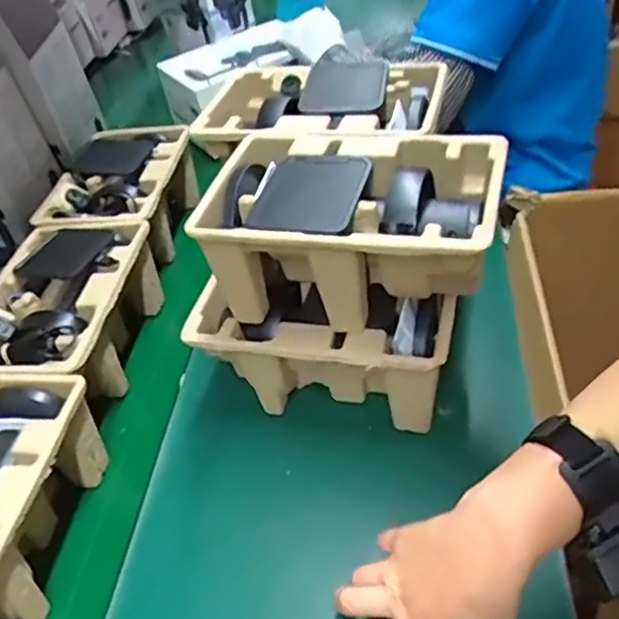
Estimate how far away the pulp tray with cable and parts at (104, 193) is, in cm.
83.2
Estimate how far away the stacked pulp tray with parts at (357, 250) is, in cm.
53.9
